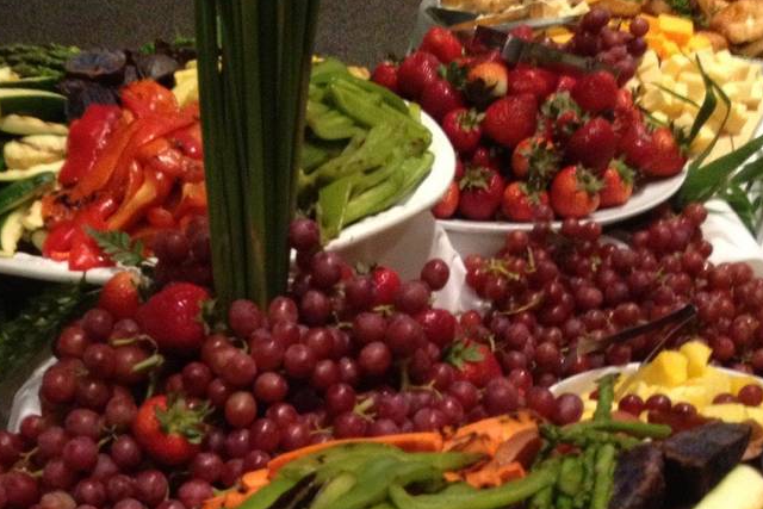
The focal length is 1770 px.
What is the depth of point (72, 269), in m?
1.24
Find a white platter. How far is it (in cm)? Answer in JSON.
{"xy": [57, 271], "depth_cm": 123.9}
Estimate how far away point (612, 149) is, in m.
1.38
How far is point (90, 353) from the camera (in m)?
1.12
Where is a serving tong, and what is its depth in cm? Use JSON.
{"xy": [533, 51], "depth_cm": 145.4}
